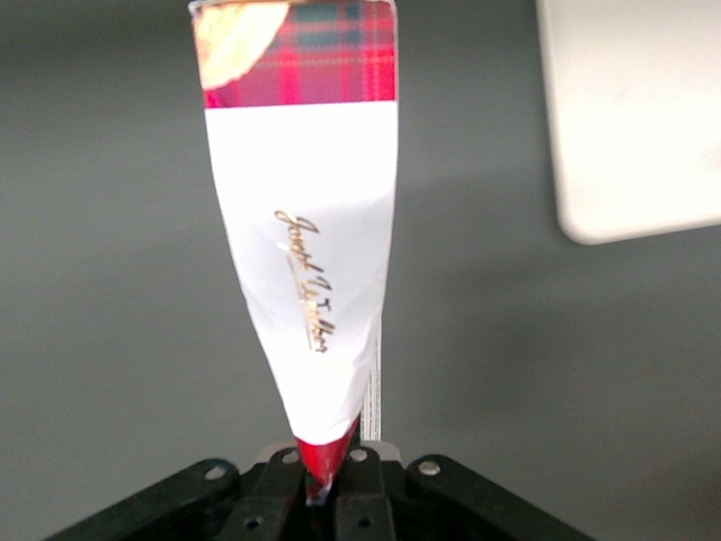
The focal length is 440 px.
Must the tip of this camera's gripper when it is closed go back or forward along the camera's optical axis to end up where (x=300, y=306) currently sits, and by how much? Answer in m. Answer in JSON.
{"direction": "back", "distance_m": 0.055}

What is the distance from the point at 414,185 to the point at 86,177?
0.341m

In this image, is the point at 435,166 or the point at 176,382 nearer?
the point at 435,166

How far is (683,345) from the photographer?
458 millimetres

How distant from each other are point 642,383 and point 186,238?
0.514 metres

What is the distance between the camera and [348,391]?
0.112 metres

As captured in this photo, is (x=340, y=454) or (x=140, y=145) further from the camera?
(x=140, y=145)

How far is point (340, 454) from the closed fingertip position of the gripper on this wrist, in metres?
0.052

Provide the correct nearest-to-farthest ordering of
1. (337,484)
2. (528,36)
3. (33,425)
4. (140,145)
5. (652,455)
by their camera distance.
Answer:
(337,484) → (528,36) → (140,145) → (652,455) → (33,425)

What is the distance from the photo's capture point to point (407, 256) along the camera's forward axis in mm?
455

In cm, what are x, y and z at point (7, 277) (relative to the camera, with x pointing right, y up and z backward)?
(-39.5, -0.2, -48.2)

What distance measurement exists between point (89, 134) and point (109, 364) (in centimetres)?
25.1

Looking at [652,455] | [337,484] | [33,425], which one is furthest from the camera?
[33,425]

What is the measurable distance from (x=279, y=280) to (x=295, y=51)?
5.2cm

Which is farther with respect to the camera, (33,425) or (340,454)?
(33,425)

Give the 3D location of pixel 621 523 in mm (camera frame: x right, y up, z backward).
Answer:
(299, -286, -503)

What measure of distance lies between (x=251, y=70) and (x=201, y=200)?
0.384 meters

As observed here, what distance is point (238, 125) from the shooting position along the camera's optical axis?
102 millimetres

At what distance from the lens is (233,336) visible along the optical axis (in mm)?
481

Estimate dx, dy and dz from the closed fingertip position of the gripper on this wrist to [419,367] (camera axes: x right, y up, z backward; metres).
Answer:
(0.073, -0.048, -0.314)

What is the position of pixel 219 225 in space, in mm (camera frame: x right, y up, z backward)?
(-151, 53, -456)

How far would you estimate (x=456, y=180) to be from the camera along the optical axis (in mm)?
438

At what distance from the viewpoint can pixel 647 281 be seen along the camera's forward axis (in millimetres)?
448

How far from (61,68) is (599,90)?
0.528m

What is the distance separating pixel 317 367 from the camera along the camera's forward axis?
0.354 feet

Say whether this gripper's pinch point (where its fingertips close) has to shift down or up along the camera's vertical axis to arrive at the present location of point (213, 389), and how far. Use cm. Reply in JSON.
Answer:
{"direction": "down", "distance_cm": 7.6}

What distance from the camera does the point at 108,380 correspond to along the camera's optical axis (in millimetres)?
500
